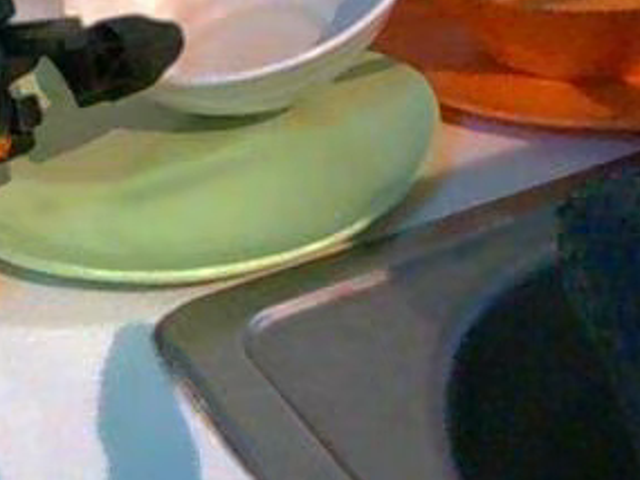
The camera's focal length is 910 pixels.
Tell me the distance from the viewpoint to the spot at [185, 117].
Approximately 415 millimetres.

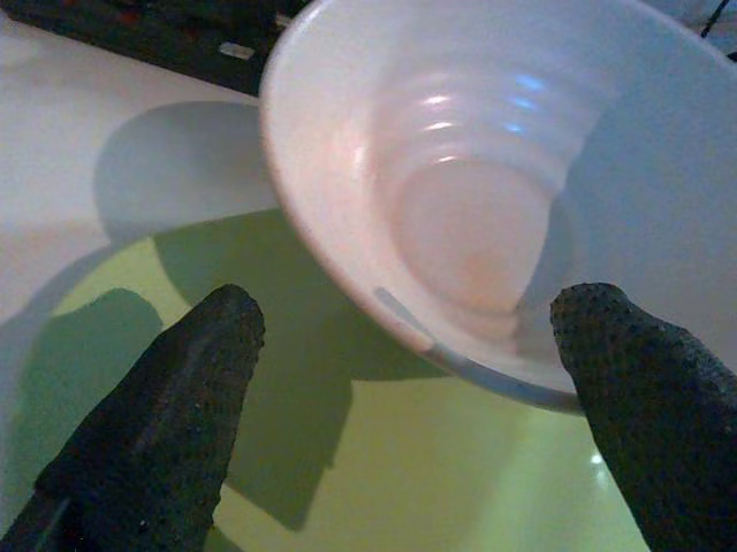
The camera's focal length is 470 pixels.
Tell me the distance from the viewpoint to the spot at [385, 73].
Approximately 163 millimetres.

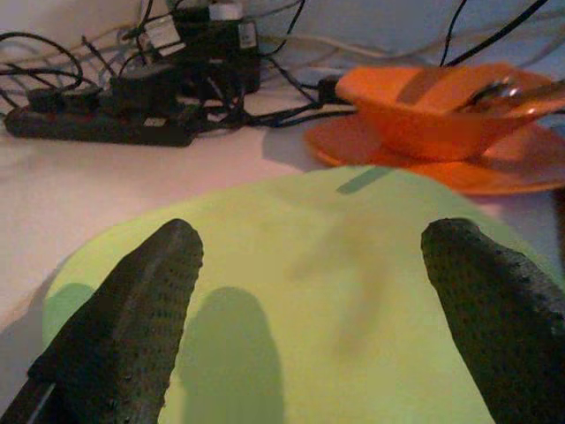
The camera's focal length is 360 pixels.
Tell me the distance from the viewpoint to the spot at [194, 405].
Approximately 125 millimetres.

